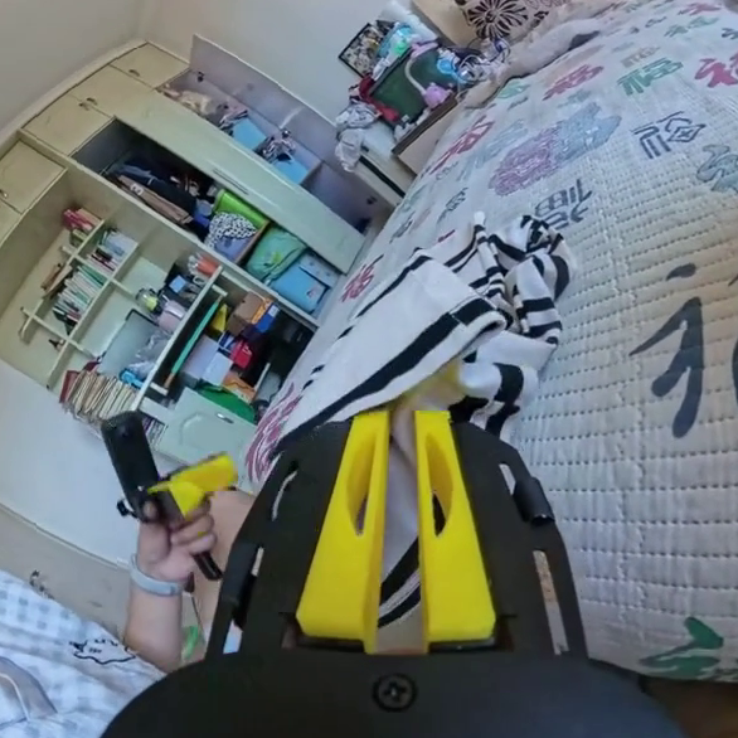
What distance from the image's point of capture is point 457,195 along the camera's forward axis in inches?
20.68

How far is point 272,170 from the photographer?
7.945 ft

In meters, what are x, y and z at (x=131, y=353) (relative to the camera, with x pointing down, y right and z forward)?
(-0.152, -1.615, 2.138)

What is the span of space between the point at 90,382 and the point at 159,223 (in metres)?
1.084

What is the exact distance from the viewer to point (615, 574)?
117mm

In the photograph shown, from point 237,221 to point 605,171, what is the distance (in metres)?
2.539

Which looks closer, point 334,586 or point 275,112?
point 334,586

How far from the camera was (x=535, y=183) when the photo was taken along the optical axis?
0.349 metres

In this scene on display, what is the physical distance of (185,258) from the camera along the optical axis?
7.486ft

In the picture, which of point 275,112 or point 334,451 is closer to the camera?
point 334,451

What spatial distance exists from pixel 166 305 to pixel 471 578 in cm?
253.0

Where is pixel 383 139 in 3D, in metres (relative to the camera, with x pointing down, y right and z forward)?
(-1.408, 0.066, 1.952)

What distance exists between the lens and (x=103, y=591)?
1589 millimetres

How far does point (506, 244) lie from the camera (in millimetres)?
248

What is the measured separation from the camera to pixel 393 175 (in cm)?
206.4

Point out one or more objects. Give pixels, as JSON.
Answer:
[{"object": "striped shirt", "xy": [450, 310]}]

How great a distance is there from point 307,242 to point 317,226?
0.573 ft

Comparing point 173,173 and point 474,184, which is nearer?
point 474,184
